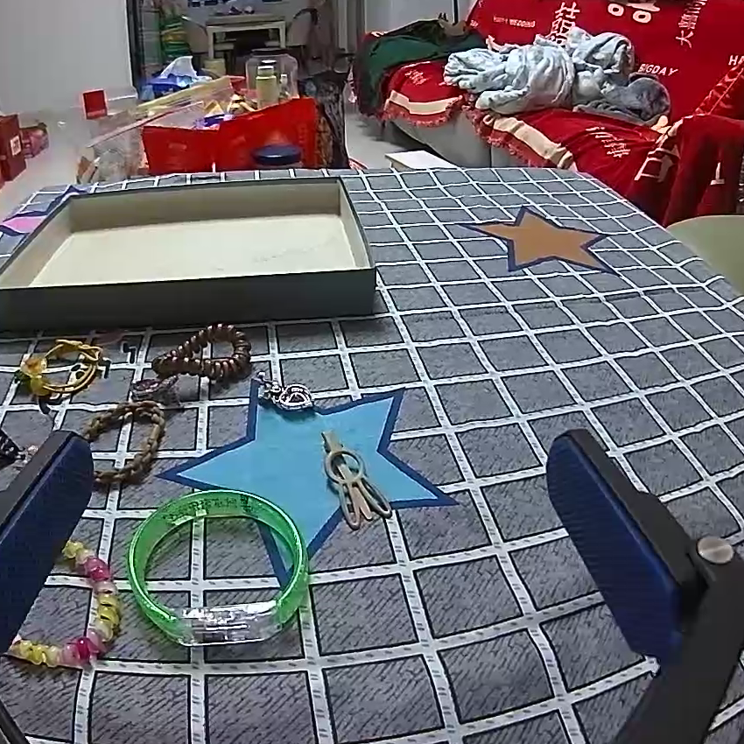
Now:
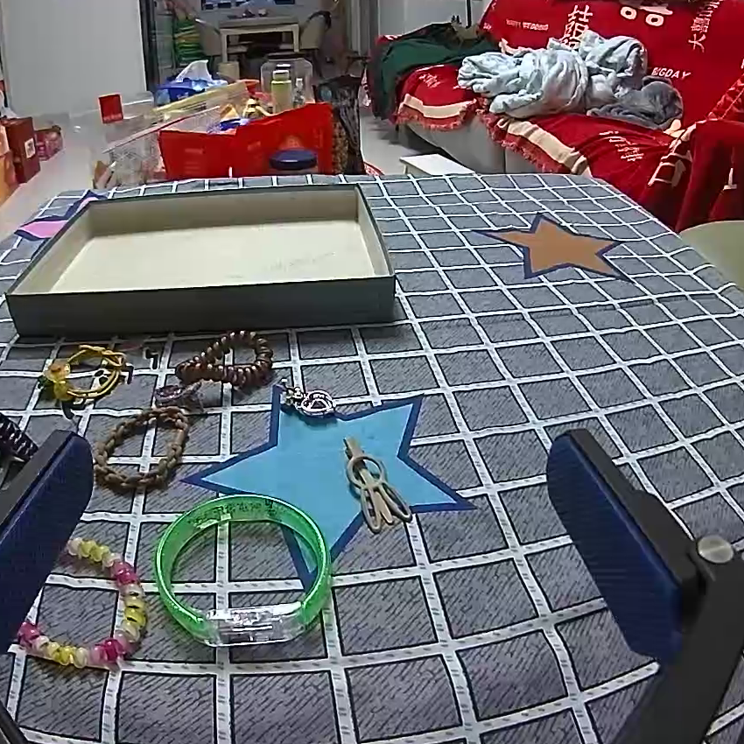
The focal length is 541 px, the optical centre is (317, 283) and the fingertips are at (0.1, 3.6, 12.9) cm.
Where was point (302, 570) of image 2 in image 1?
[278, 568]
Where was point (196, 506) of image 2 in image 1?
[171, 501]
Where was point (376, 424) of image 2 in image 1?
[356, 418]
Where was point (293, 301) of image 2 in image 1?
[273, 294]
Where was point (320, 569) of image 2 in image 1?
[297, 566]
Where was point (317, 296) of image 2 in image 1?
[297, 289]
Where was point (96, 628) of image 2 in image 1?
[70, 625]
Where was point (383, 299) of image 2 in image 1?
[364, 292]
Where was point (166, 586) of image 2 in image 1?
[140, 584]
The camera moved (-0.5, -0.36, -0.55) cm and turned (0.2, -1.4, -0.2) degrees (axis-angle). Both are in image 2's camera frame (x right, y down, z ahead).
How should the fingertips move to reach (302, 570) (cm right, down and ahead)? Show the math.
Match in image 1: (278, 568)
Lens distortion: too large to triangulate
Depth by eye ≈ 20.7 cm
Right of the camera ≈ -0.6 cm
Down from the camera ≈ 12.3 cm
Offset = (right, down, depth) − fingertips = (-0.6, 12.3, 20.7) − (0.1, 3.6, 12.9) = (-0.7, 8.7, 7.8) cm
Between the fingers? no
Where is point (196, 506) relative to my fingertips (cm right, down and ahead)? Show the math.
Match in image 1: (171, 501)
Lens distortion: too large to triangulate
Depth by eye ≈ 22.4 cm
Right of the camera ≈ -5.4 cm
Down from the camera ≈ 10.0 cm
Offset = (right, down, depth) − fingertips = (-5.4, 10.0, 22.4) − (0.1, 3.6, 12.9) = (-5.5, 6.4, 9.5) cm
Between the fingers? no
